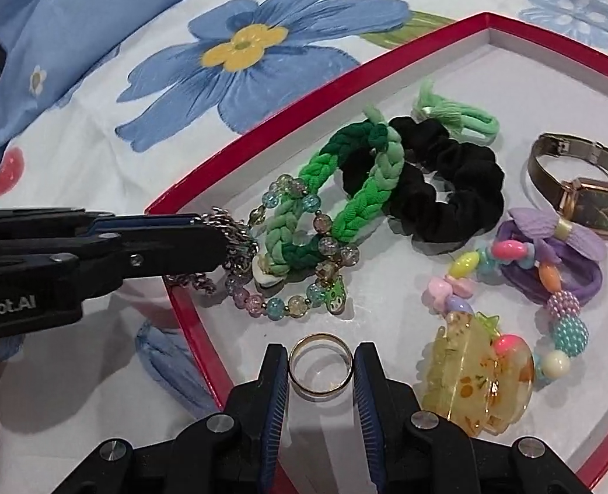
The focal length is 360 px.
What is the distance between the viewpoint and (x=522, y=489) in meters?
0.050

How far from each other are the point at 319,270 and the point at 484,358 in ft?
0.251

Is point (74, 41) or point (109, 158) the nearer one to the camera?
point (109, 158)

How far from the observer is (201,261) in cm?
14.1

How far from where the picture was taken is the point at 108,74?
1.207 feet

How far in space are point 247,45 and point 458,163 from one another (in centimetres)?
24.2

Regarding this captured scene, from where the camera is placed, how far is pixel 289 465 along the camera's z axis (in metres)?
0.110

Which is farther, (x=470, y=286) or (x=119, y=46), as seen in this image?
(x=119, y=46)

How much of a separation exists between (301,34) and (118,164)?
18.3cm

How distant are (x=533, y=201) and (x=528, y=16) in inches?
8.66

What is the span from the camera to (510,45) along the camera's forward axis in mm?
208

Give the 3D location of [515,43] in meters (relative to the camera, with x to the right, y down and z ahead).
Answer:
(0.156, -0.156, 0.204)

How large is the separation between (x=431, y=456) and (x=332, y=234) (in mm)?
100

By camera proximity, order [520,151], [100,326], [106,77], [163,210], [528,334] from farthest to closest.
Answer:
[106,77]
[163,210]
[520,151]
[100,326]
[528,334]

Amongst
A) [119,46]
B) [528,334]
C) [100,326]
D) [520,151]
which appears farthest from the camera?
[119,46]

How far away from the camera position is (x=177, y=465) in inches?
2.44

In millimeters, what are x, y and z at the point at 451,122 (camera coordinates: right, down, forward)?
(75, -64, 165)

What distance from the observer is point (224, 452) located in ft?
0.232

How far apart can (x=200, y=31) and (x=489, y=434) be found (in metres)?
0.431

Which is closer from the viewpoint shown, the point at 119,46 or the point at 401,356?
the point at 401,356

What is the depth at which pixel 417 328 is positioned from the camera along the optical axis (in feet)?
0.416

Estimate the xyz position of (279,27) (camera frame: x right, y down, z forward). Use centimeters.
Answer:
(-2.5, -20.6, 29.2)

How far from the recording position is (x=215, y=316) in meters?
0.156
